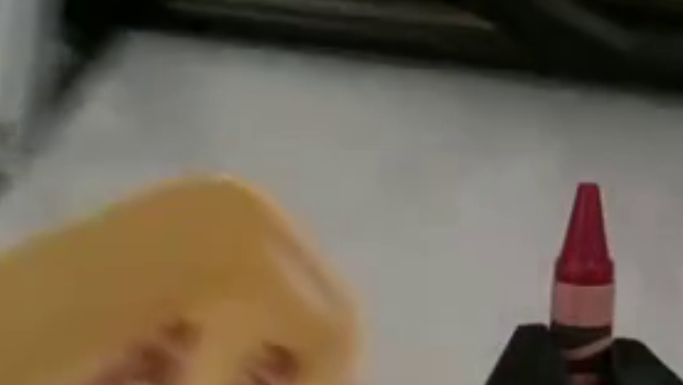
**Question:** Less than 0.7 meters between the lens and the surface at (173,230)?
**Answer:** yes

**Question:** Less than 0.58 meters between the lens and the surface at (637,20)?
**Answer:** yes

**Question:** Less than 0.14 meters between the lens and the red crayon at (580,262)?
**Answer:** yes

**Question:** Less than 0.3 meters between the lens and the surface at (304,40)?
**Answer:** no

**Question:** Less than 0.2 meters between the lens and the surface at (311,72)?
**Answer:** no

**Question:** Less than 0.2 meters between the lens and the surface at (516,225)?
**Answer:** no

